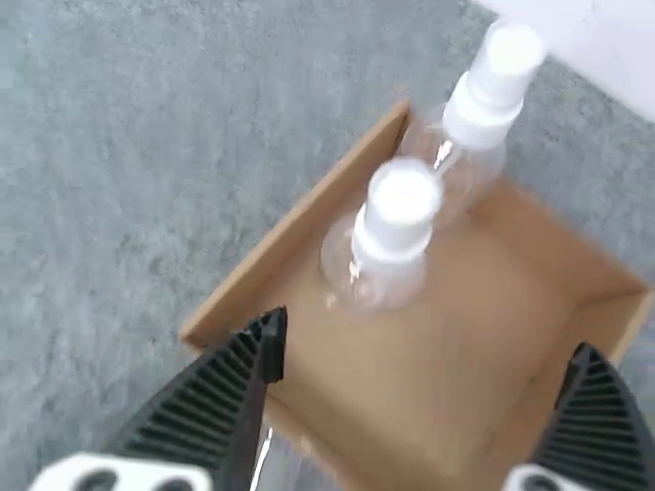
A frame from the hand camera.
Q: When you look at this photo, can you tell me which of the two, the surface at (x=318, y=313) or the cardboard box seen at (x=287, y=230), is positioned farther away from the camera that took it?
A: I'd go with the surface at (x=318, y=313).
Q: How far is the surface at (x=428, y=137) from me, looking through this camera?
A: That's 183 millimeters.
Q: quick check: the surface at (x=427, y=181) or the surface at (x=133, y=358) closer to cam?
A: The surface at (x=427, y=181), I think.
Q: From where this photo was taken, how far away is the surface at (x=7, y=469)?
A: I'd say 219 millimeters.
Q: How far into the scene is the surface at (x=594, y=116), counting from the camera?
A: That's 318 millimeters.
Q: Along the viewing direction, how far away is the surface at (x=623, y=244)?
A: Looks like 289 millimeters.
